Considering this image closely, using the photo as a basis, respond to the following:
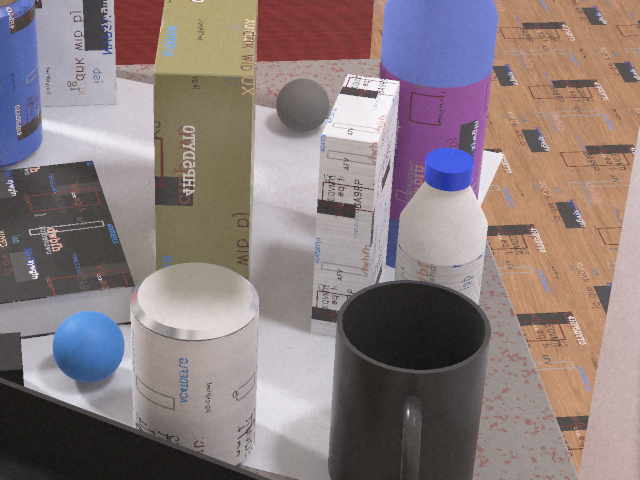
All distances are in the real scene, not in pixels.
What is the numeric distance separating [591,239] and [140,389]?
1.981 metres

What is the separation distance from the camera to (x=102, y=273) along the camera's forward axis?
1098 millimetres

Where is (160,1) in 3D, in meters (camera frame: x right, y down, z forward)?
(-0.162, -0.243, 1.680)

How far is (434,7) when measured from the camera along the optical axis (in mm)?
1062

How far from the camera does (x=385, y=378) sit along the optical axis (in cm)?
90.8

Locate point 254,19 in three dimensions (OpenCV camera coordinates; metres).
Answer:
(-0.042, -0.140, 1.052)

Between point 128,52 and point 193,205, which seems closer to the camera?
point 193,205

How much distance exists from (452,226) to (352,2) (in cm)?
73.6

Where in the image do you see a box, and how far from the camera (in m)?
[205,133], 1.011 m

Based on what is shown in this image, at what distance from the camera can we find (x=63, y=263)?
110.6 centimetres

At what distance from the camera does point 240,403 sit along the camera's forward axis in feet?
3.161

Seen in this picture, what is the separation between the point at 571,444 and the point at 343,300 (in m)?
1.391

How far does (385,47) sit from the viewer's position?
43.24 inches

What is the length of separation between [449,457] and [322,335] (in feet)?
0.609

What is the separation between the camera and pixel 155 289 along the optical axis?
37.50 inches

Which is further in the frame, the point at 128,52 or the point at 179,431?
the point at 128,52

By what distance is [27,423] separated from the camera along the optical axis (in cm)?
97.0
